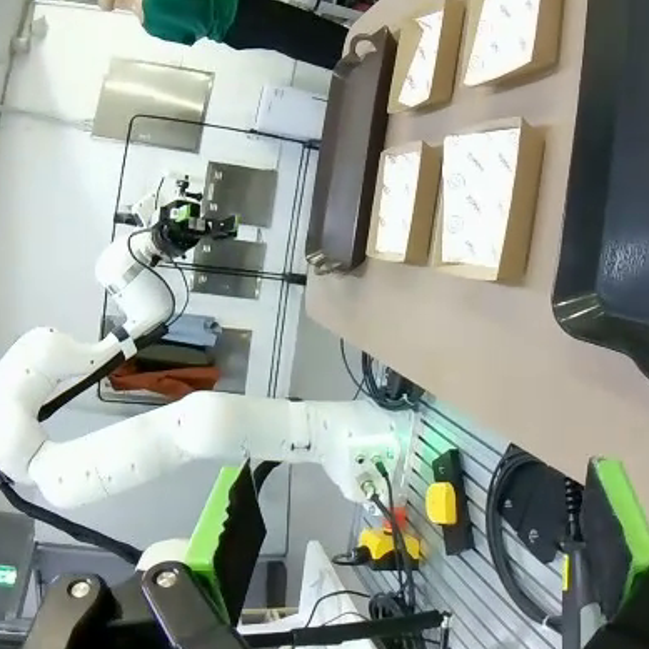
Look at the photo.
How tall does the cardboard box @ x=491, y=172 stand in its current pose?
In this pose, the height of the cardboard box @ x=491, y=172 is 2.5 cm.
